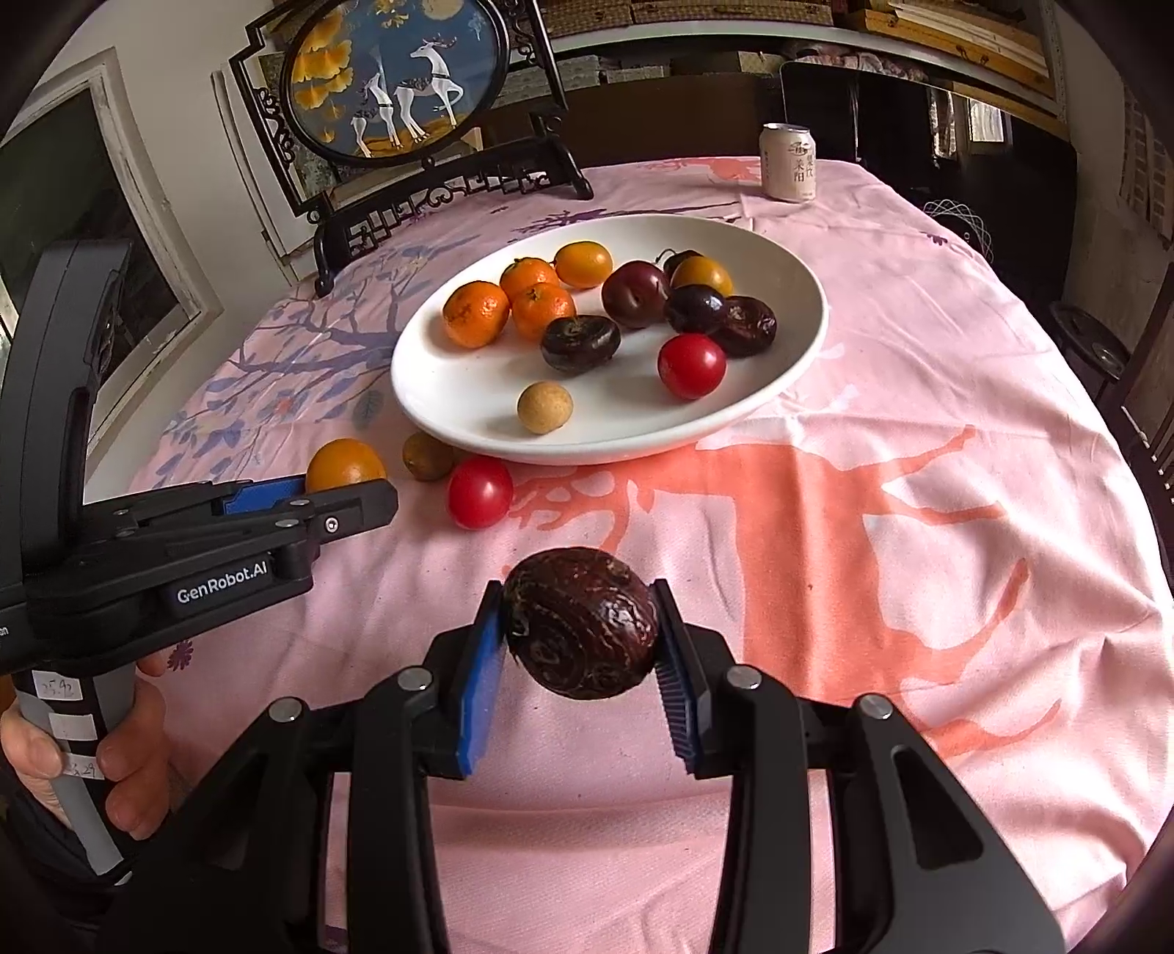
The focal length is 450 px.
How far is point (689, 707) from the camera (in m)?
0.071
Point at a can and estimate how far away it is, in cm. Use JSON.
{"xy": [784, 147], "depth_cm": 34.3}
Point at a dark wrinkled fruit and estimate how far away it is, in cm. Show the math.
Position in the image: (577, 610)
Endpoints: (502, 623), (656, 623)
Apparent span = 656 - 502 = 154 px
Actual span ≈ 3.5 cm
Depth = focal length × actual span / apparent span = 450 × 3.5 / 154 = 10.2 cm
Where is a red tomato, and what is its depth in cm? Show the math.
Position in the image: (690, 365)
Endpoints: (668, 341), (714, 388)
Apparent span = √((714 - 668)² + (388 - 341)²) = 66 px
Actual span ≈ 3.0 cm
Depth = focal length × actual span / apparent span = 450 × 3.0 / 66 = 20.5 cm
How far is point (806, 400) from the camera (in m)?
0.199
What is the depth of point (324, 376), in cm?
32.5
